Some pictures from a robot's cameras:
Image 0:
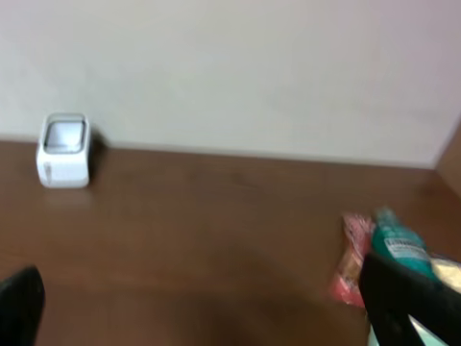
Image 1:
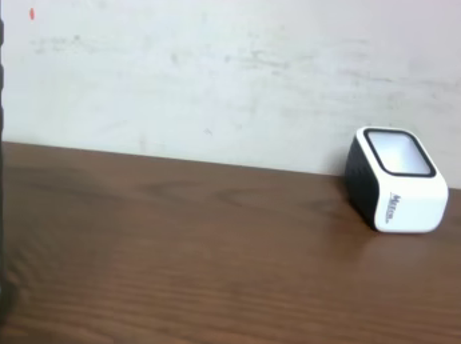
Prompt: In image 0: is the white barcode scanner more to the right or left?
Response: Left

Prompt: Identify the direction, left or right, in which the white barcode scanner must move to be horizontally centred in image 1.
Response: Left

